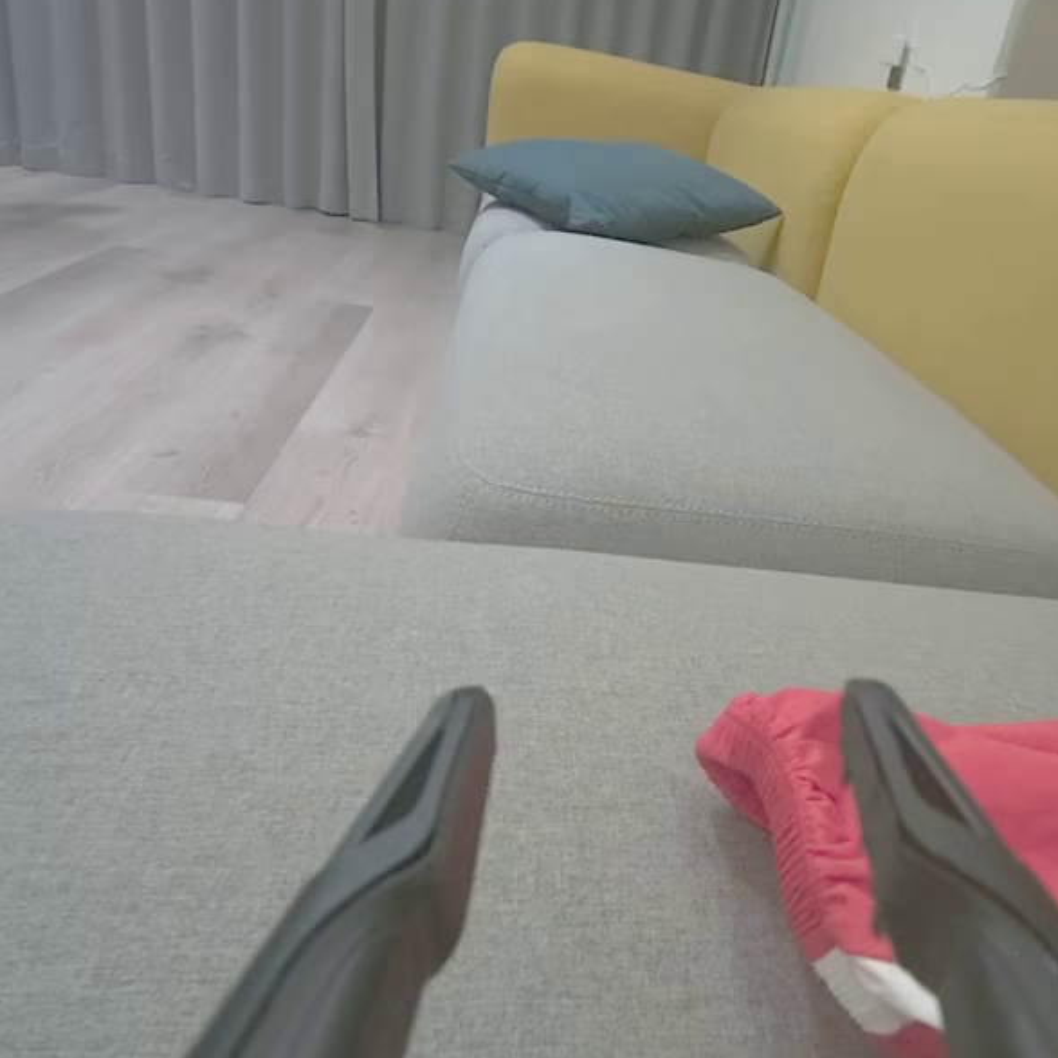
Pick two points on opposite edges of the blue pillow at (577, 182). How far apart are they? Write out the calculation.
Physical span ≈ 65.8 cm
Edges: (453, 163), (779, 214)
Apparent span = √((779 - 453)² + (214 - 163)²) = 330 px
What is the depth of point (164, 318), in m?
1.879
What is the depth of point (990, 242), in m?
1.040
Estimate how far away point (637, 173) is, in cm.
164.8
